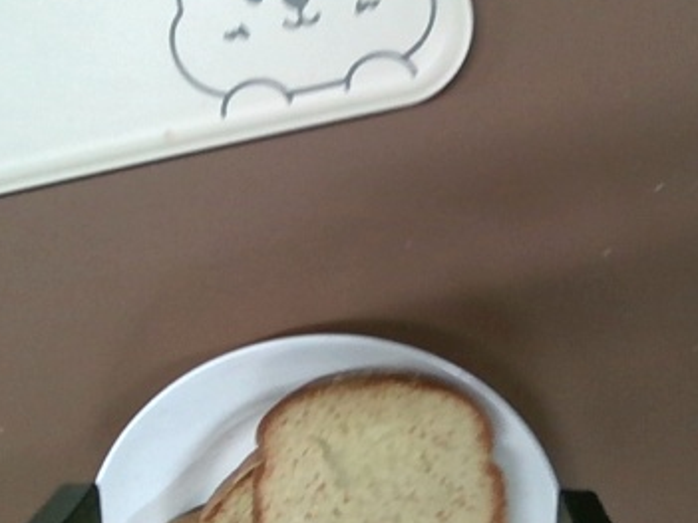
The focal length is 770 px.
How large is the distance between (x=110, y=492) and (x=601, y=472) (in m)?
0.239

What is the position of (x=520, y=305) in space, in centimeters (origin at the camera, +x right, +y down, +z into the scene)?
(8.2, 2.1, 36.7)

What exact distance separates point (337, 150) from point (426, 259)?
2.60 inches

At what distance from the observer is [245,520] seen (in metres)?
0.368

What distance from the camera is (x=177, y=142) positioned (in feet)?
1.130

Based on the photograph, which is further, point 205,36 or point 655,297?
point 655,297

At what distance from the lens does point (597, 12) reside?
330 millimetres

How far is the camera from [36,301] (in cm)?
36.7

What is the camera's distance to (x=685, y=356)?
0.373m

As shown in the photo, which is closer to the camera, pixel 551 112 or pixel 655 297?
pixel 551 112

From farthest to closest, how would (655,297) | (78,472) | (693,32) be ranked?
(78,472)
(655,297)
(693,32)

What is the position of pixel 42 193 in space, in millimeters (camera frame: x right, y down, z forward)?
(-138, -31, 354)

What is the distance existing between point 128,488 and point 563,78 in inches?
10.71

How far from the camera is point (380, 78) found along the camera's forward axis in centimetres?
33.5

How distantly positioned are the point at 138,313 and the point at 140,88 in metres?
0.105

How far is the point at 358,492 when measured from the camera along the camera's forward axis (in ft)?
1.086

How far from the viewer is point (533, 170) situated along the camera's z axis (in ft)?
1.144

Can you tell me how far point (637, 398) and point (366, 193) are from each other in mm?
170

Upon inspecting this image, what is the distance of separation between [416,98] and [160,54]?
113mm

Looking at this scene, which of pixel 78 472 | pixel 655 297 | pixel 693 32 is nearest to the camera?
pixel 693 32

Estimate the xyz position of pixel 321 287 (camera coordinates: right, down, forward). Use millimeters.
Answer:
(-13, 12, 365)

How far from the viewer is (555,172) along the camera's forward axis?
349 mm

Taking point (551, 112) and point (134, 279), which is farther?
point (134, 279)
